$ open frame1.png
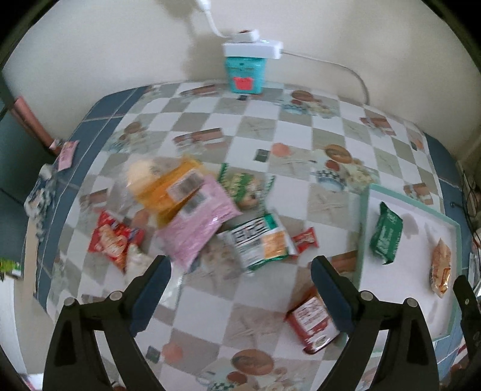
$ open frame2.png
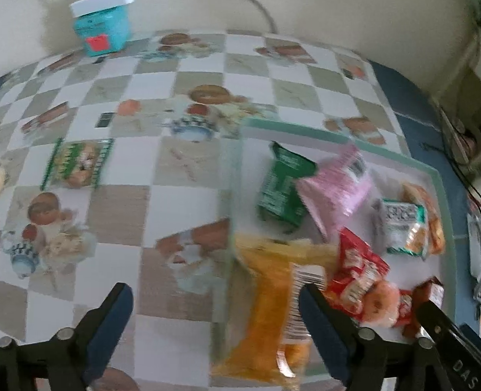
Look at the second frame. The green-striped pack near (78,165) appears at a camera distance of 19.8cm.
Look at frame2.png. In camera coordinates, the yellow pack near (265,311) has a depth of 12.6cm.
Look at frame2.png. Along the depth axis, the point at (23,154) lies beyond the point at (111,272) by 3.7cm.
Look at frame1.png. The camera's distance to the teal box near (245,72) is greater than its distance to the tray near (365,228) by 10.5cm.
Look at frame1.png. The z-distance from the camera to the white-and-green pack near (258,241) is 20.3cm.
